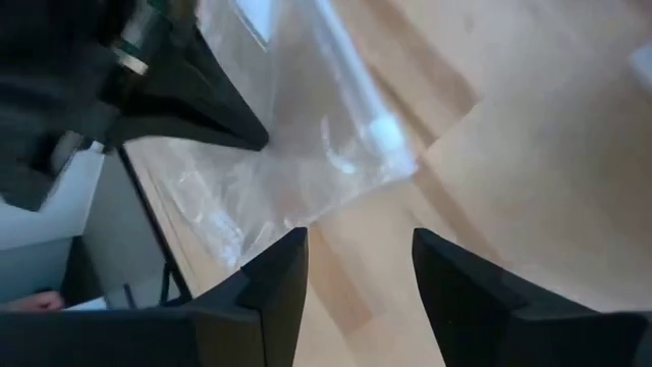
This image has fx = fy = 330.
- what correction lines the end effector up with the bag @ [336, 153]? horizontal and vertical
Give it in cm. Reply in plain English.
- I'd say 0.8 cm left and 1.2 cm up.
- How far should the end effector advance along its axis to be level with the bag @ [336, 153]? Give it in cm. Reply in plain English.
- Approx. 6.5 cm.
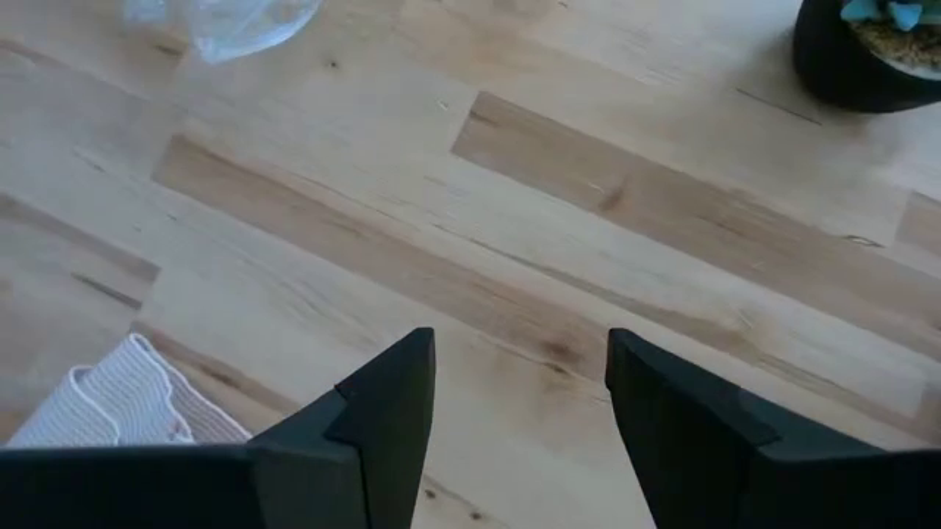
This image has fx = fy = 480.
- what correction lines the end effector up with the bandage @ [119, 404]? horizontal and vertical
Give it in cm. Reply in plain English.
- I'd say 21.2 cm left and 11.0 cm down.
- How far should the end effector advance along its axis to be level with the bandage @ [119, 404]? Give it in cm. Reply in plain English.
- Approx. 12.5 cm.
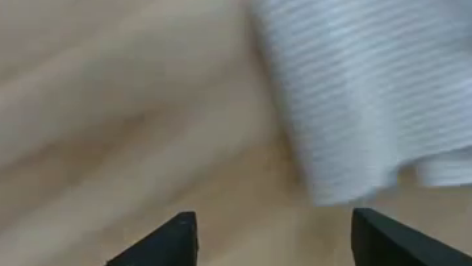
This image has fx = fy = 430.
- what correction lines the end effector up with the wad @ [439, 57]? horizontal and vertical
Give it in cm. Reply in plain English.
- I'd say 6.3 cm right and 3.6 cm up.
- How far should the end effector advance along its axis to be level with the wad @ [439, 57]? Give it in cm. Reply in plain English.
- Approx. 5.6 cm.
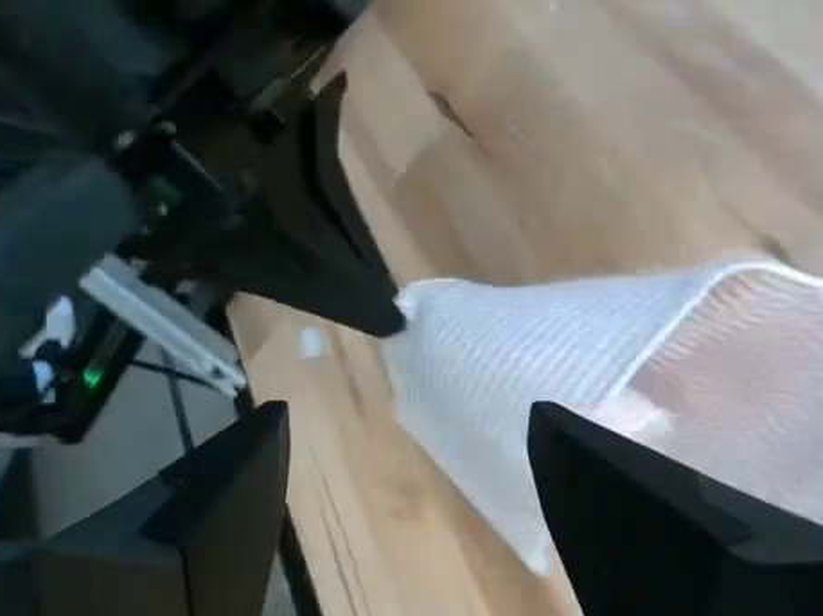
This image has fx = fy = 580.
- How far should the end effector advance along its axis to be level with the bandage @ [672, 396]? Give it in cm. Reply in plain English.
- Approx. 6.1 cm.
